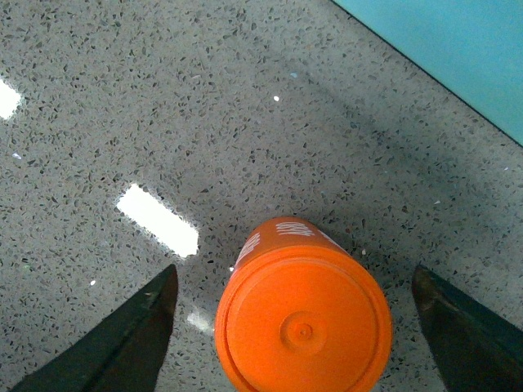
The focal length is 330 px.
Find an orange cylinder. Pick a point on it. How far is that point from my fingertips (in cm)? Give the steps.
Where the fingertips would meet: pixel (287, 273), depth ≈ 10.0 cm
Orange cylinder: pixel (304, 322), depth ≈ 8.1 cm
Forward = object depth - fingertip depth = 8.1 - 10.0 = -1.9 cm
Right of the fingertips ≈ 0.3 cm
Down from the fingertips ≈ 0.8 cm
Straight-line distance = √(forward² + right² + down²) = √((-1.9)² + 0.3² + 0.8²) = 2.1 cm
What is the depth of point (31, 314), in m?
0.164
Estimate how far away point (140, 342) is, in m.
0.073
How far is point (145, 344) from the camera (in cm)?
7.6
